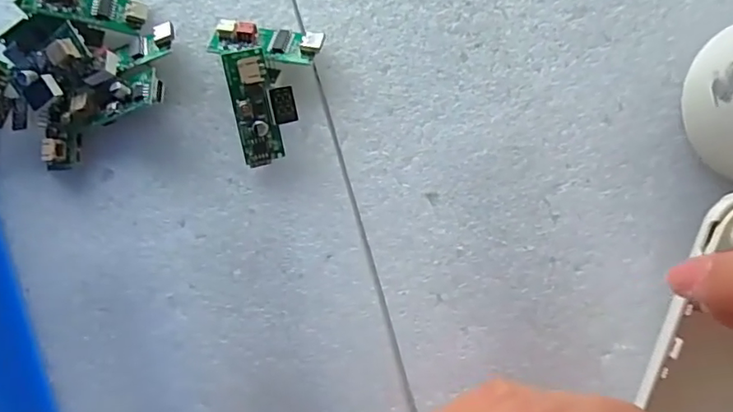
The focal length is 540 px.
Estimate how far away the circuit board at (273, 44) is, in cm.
19.0
